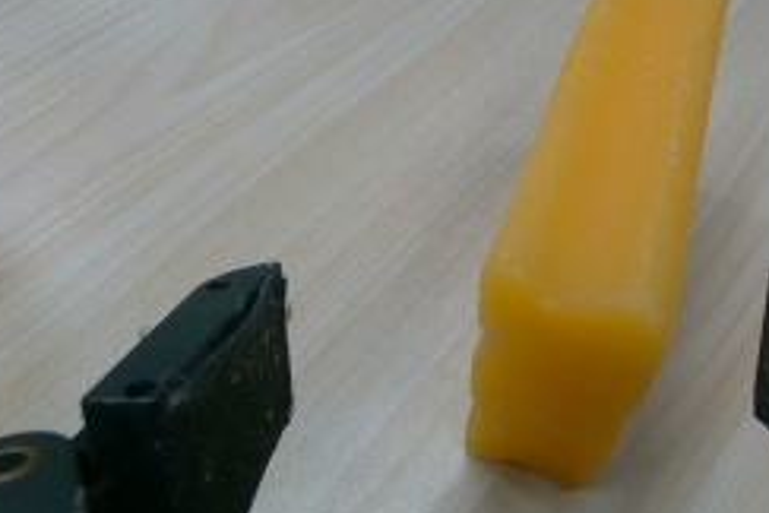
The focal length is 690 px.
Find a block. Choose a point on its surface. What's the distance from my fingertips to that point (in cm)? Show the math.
Where the fingertips would meet: pixel (534, 293), depth ≈ 11.2 cm
Block: pixel (599, 239), depth ≈ 12.1 cm
Ahead = object depth - fingertip depth = 12.1 - 11.2 = 0.9 cm
Right of the fingertips ≈ 1.2 cm
Down from the fingertips ≈ -0.9 cm
Total distance = √(ahead² + right² + down²) = √(0.9² + 1.2² + (-0.9)²) = 1.7 cm
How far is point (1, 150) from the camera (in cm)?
21.1
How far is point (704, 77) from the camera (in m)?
0.152
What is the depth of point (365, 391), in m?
0.163
